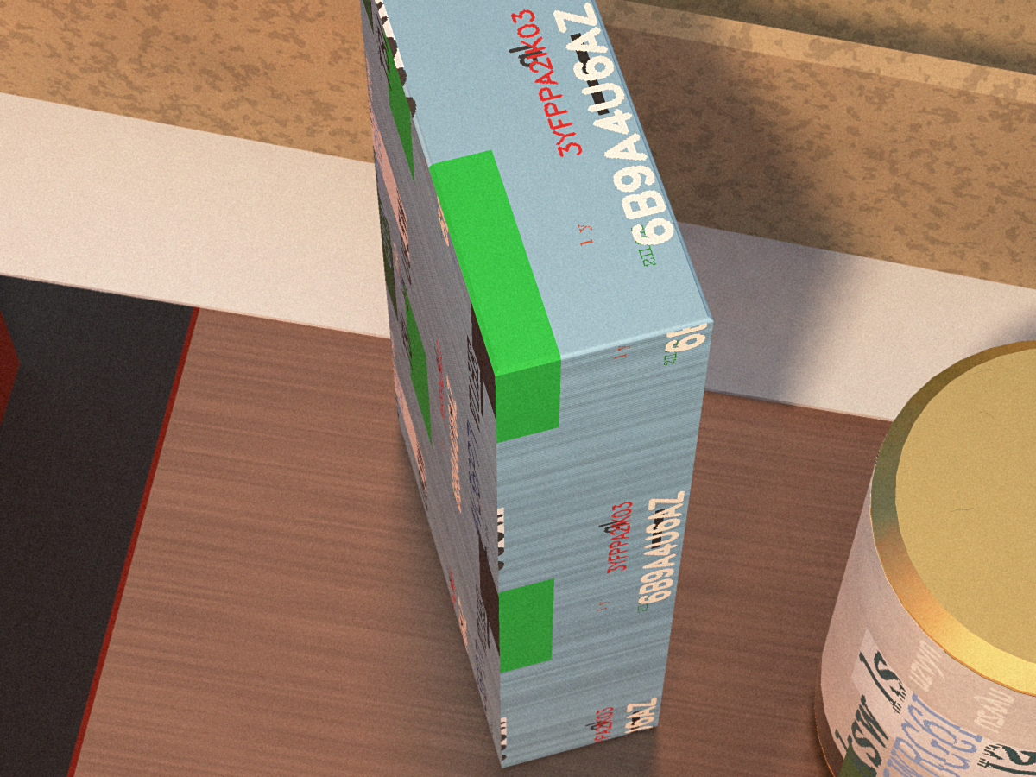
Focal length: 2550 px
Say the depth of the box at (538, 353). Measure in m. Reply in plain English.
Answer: The depth of the box at (538, 353) is 0.399 m.
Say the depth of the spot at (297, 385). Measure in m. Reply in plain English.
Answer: The depth of the spot at (297, 385) is 0.605 m.
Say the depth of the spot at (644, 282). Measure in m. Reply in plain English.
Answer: The depth of the spot at (644, 282) is 0.405 m.
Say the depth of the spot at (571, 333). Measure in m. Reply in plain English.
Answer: The depth of the spot at (571, 333) is 0.401 m.
